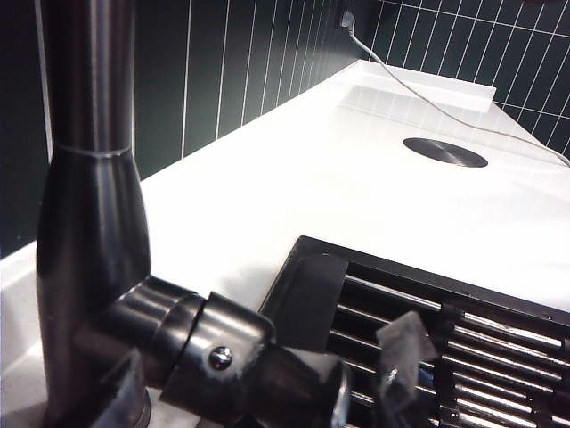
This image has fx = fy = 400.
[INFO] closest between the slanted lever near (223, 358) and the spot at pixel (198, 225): the slanted lever near (223, 358)
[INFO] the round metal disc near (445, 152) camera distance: 82.5 cm
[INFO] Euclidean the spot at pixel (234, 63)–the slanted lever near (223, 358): 37.0 cm
